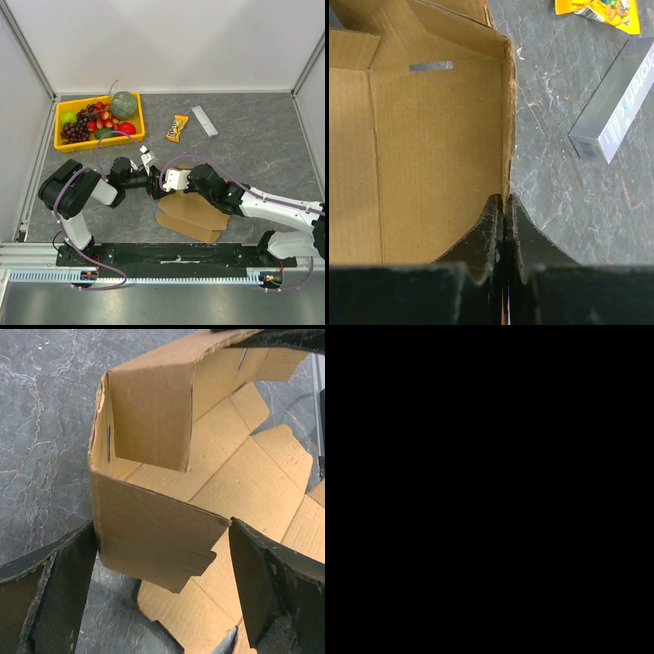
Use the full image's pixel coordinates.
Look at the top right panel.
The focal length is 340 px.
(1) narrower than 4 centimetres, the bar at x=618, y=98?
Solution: No.
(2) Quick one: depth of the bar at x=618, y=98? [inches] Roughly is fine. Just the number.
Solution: 15
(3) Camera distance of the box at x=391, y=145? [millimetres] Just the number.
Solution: 203
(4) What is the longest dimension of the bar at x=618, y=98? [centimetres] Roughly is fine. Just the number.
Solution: 17
